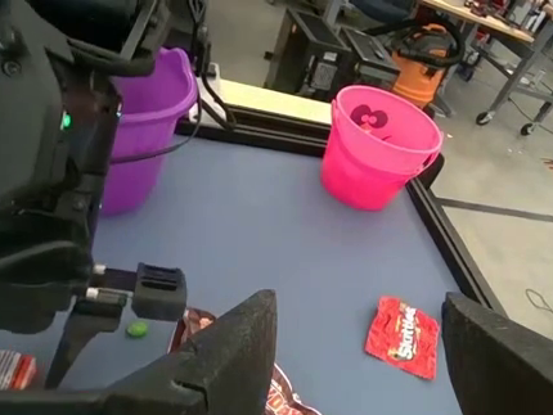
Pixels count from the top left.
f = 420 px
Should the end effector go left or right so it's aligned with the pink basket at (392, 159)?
right
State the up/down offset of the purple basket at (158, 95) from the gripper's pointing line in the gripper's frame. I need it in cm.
up by 4.1 cm
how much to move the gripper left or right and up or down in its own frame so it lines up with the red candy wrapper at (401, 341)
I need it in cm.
right by 6.8 cm / down by 19.2 cm
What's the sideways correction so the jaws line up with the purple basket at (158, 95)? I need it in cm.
left by 17.3 cm
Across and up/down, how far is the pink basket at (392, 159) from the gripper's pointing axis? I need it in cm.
right by 7.1 cm / down by 3.5 cm
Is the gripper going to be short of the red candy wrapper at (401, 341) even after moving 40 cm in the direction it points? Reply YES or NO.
NO
